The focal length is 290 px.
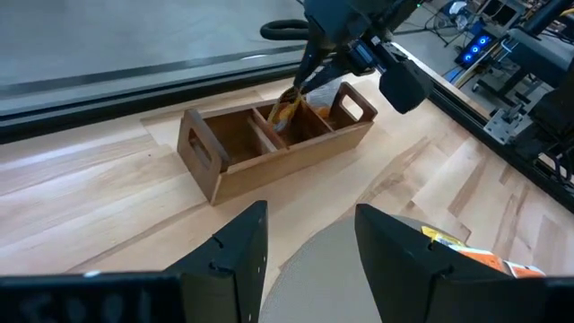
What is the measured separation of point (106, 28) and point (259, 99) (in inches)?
73.45

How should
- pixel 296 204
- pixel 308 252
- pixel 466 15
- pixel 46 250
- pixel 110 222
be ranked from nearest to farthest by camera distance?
pixel 46 250 → pixel 110 222 → pixel 308 252 → pixel 296 204 → pixel 466 15

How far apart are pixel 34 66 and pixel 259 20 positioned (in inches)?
68.73

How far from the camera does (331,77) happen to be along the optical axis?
0.296m

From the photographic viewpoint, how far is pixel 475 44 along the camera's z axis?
371.4cm

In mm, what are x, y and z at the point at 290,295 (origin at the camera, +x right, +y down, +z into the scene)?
(1, 116, 255)

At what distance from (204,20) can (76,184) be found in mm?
2353

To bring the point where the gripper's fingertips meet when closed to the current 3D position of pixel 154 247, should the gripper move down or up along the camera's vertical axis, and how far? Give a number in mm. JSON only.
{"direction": "down", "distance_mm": 50}

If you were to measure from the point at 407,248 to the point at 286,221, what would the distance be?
9.40 inches

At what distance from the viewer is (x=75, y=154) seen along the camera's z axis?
26.9 centimetres

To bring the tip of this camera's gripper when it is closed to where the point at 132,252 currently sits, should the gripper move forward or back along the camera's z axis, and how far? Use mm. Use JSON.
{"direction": "forward", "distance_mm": 123}

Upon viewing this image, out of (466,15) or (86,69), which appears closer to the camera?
(86,69)

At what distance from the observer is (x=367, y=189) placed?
0.381m

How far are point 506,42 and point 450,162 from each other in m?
0.604

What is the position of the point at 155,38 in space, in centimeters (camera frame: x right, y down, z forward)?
(-86.9, -81.8, 187.0)

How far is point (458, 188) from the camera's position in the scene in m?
0.458

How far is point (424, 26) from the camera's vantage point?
4.174 m

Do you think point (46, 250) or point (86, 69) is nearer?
point (46, 250)

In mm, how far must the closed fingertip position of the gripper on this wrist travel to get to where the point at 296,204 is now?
216

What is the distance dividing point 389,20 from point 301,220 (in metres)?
0.209

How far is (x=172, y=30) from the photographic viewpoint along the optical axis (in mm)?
1991

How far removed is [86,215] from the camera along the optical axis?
23.9cm

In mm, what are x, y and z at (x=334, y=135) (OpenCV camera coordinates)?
(55, -35, 352)

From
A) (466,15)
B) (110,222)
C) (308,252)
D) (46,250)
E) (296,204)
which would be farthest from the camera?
(466,15)

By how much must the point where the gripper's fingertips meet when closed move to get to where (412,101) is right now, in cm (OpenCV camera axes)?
(9.5, -7.2, 13.8)

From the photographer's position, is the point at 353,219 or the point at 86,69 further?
the point at 86,69

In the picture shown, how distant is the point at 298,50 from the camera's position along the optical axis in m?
2.451
